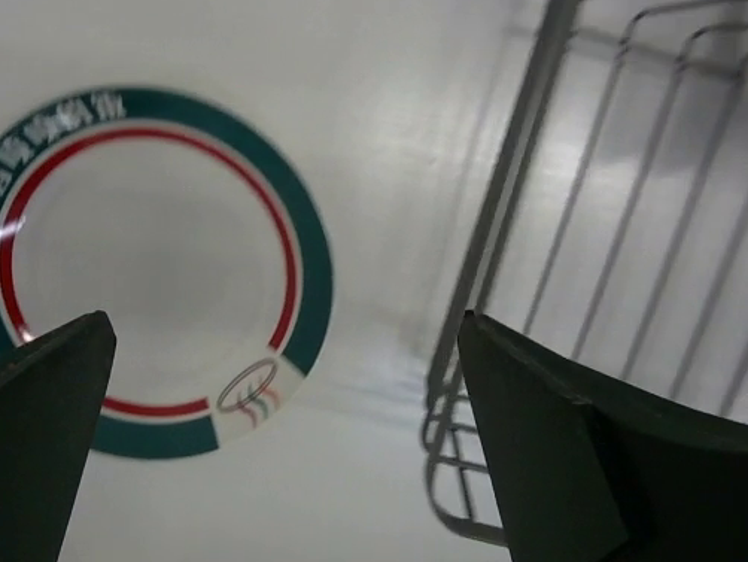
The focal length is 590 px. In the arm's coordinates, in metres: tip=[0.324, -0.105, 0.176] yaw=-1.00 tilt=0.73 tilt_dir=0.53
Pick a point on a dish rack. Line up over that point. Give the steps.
Dish rack: at (529, 163)
Where the gripper would land: (284, 245)
Gap right in the picture ~ 0.129 m
Gap up in the picture ~ 0.042 m
Picture right, in the arm's axes = (cos(yaw), sin(yaw)) = (cos(-1.00), sin(-1.00)) = (0.540, -0.841)
Picture up, in the arm's axes = (-sin(yaw), cos(yaw)) = (0.841, 0.540)
Move = gap right * picture right + gap up * picture up = 0.129 * (0.540, -0.841) + 0.042 * (0.841, 0.540) = (0.105, -0.086) m
New position = tip + move = (0.324, -0.105) + (0.105, -0.086) = (0.429, -0.191) m
Distance to move = sqrt(0.105**2 + (-0.086)**2) = 0.136 m
Lined up before moving (within 0.02 m)? 0.136 >= 0.02, so no
